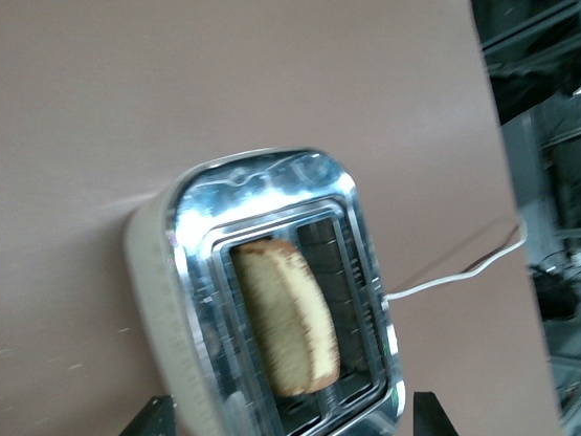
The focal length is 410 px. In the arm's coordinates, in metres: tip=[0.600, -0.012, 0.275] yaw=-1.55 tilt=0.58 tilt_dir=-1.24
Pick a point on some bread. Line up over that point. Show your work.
Bread: pixel (289, 330)
Going straight down, the gripper lands at: (215, 357)
Offset right in the picture: about 0.039 m
Offset up in the picture: about 0.016 m
Picture right, in the arm's axes = (cos(yaw), sin(yaw)) = (cos(-1.55), sin(-1.55)) = (0.021, -1.000)
Picture up, in the arm's axes = (-sin(yaw), cos(yaw)) = (1.000, 0.021)
Move = offset right * picture right + offset up * picture up = 0.039 * (0.021, -1.000) + 0.016 * (1.000, 0.021) = (0.017, -0.039) m
Target = tip + move = (0.600, -0.012) + (0.017, -0.039) = (0.617, -0.051) m
Distance to move = sqrt(0.017^2 + (-0.039)^2) = 0.043 m
Lined up already (within 0.02 m)? 0.043 >= 0.02, so no
